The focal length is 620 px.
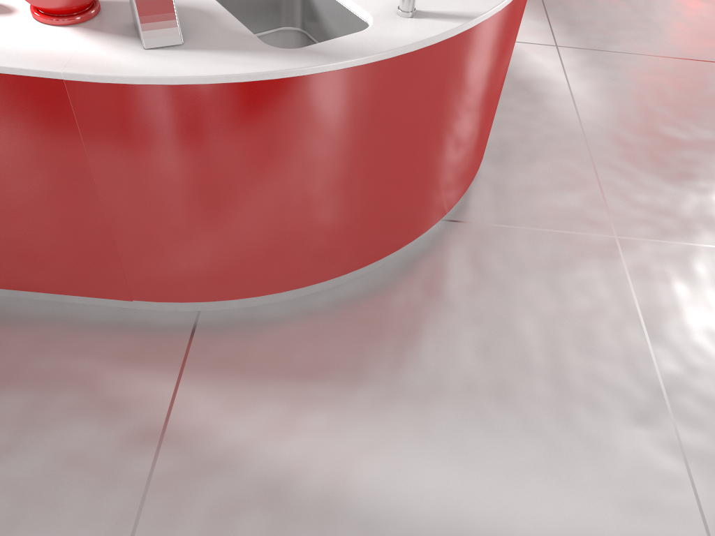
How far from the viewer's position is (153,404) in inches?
70.5

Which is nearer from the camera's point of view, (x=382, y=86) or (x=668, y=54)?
(x=382, y=86)

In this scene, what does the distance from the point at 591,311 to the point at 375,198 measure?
89 centimetres

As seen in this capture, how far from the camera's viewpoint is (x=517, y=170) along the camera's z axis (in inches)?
104

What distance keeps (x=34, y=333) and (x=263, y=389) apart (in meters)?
0.74

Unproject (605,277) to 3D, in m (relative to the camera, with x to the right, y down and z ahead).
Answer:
(0.91, 0.03, 2.27)

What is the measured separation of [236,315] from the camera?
6.65 feet

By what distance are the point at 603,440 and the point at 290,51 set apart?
1.39 meters

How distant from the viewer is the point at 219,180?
159 cm

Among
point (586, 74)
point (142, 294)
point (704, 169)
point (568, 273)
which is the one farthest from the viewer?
point (586, 74)

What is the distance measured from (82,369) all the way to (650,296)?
1919 millimetres

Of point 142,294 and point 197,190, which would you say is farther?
point 142,294

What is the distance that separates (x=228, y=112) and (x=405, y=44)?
1.53 ft

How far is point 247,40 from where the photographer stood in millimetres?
1482

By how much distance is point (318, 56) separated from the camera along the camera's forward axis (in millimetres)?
1459

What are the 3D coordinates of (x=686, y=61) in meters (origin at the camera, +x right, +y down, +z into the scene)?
(1.81, -1.14, 3.42)

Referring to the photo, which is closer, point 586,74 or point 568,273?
point 568,273

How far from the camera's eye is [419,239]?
2326mm

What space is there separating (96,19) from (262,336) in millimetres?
1006

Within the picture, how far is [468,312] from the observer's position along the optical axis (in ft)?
6.91

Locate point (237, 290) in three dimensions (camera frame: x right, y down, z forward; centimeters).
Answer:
(-37, 7, 192)

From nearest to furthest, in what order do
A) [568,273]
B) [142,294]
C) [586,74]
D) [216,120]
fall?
[216,120] < [142,294] < [568,273] < [586,74]

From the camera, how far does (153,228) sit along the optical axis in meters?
1.69
